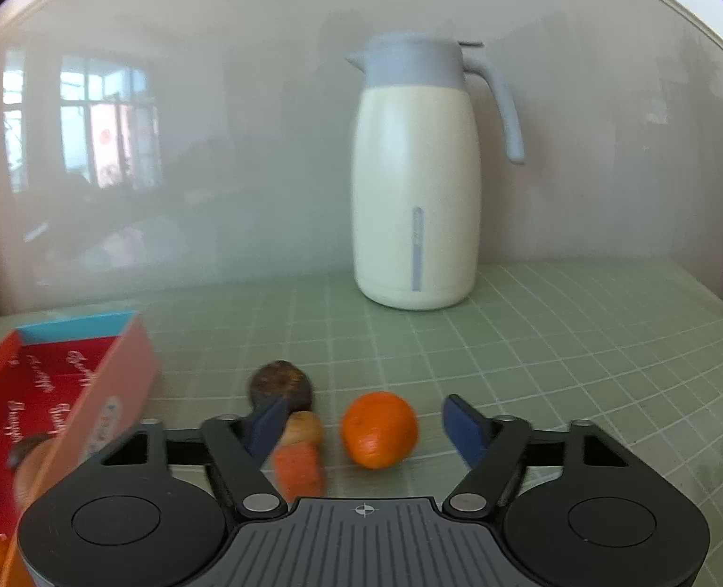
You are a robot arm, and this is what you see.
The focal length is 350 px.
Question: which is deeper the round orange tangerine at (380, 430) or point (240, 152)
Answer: Point (240, 152).

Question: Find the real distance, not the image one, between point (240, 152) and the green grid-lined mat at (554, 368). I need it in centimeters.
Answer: 40.2 centimeters.

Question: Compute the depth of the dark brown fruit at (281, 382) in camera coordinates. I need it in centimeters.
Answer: 21.3 centimeters.

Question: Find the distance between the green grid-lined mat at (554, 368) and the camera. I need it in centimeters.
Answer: 24.7 centimeters.

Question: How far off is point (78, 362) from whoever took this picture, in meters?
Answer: 0.245 meters.

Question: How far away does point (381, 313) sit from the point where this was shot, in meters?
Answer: 0.339 meters.

